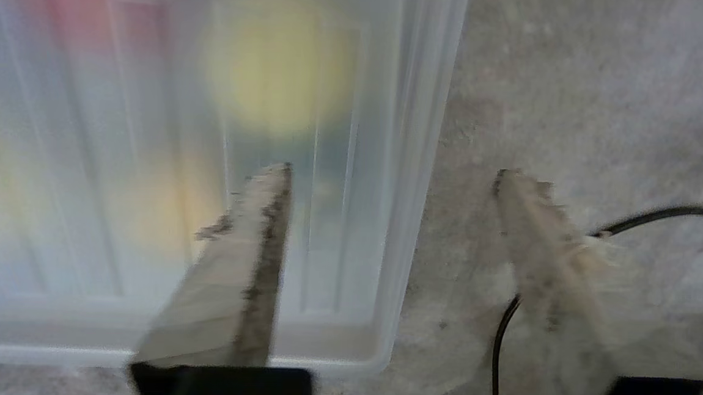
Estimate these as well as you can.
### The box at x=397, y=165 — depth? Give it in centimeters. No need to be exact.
26 cm

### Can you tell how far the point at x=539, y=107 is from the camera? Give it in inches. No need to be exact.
10 in

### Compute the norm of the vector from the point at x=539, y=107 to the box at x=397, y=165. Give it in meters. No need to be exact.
0.10 m

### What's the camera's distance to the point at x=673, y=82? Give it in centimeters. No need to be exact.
25 cm

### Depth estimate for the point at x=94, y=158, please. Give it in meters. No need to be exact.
0.22 m

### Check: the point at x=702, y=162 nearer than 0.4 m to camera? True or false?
True

